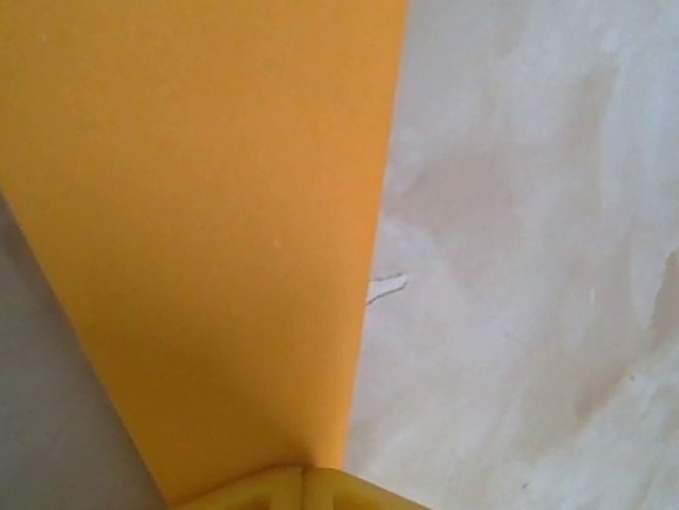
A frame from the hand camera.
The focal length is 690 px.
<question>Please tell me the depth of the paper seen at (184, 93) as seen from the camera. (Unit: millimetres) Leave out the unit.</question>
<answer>65</answer>
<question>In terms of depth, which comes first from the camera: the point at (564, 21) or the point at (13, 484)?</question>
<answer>point at (13, 484)</answer>
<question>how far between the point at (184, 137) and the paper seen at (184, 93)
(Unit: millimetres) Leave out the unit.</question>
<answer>4</answer>
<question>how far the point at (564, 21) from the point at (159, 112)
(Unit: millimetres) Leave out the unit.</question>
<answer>61</answer>
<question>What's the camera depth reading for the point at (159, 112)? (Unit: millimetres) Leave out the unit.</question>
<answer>65</answer>
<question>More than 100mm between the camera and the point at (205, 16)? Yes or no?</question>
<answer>No.</answer>
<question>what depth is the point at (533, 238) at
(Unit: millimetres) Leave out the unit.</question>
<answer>106</answer>
